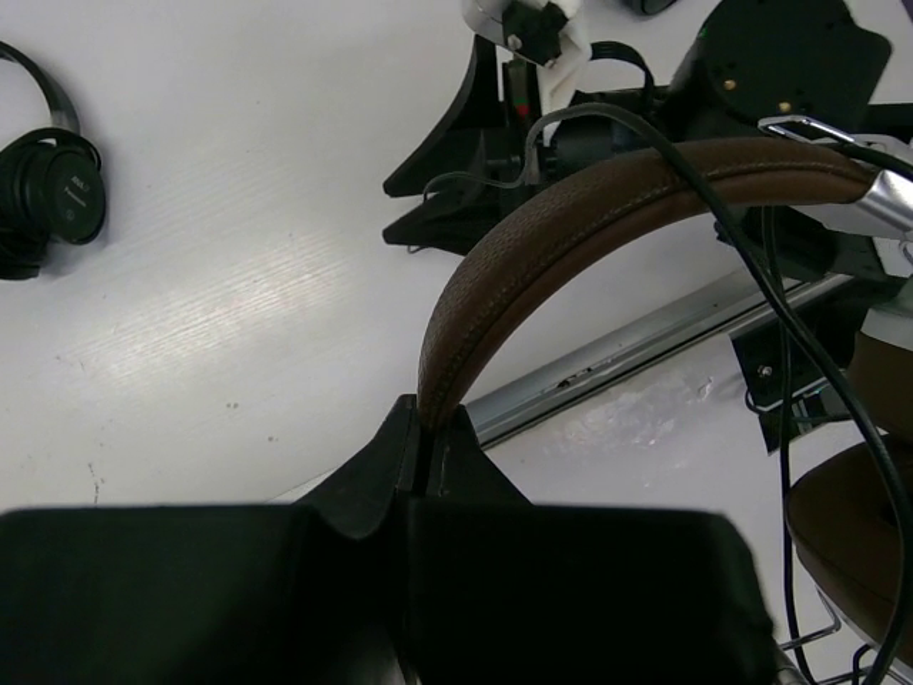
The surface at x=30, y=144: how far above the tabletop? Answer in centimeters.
Its height is 5.4cm.

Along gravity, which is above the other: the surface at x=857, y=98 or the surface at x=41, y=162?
The surface at x=857, y=98 is higher.

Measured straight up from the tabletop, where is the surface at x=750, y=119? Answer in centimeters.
Its height is 27.2cm.

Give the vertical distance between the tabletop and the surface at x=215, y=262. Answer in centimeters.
It's 0.0cm up.

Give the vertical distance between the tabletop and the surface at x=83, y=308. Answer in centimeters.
It's 0.0cm up.

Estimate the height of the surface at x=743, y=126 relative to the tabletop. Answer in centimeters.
Its height is 26.6cm.

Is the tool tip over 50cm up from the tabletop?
No

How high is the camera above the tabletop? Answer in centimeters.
The camera is at 46.4cm.

